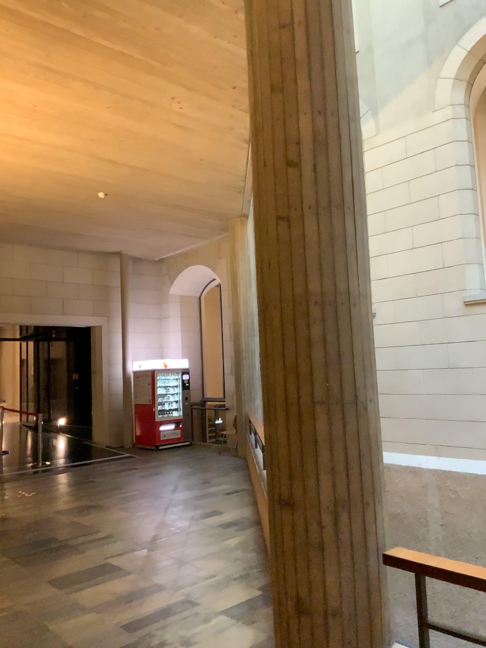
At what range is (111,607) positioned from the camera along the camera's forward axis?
3908mm

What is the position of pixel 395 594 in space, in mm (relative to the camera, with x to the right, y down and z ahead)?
(709, 1288, 2496)

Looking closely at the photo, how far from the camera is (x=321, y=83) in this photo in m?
2.44

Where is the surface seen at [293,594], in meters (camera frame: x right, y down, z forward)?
(0.22, 1.18, 2.29)

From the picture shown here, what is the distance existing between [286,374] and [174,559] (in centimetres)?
310

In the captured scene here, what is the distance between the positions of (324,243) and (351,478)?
1018 mm

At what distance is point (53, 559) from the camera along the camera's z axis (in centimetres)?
483

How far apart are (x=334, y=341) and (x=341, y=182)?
72 cm

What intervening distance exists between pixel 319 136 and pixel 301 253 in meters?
0.53

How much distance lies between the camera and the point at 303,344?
7.67ft

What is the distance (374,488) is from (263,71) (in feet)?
6.48

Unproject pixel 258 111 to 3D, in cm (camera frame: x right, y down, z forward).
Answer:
(8, -99, 258)

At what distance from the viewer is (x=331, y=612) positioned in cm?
221

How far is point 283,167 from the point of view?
244 centimetres

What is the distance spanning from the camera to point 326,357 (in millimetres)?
2312

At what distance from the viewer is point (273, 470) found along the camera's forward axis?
2.41 m

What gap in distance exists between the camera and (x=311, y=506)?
2.27 m
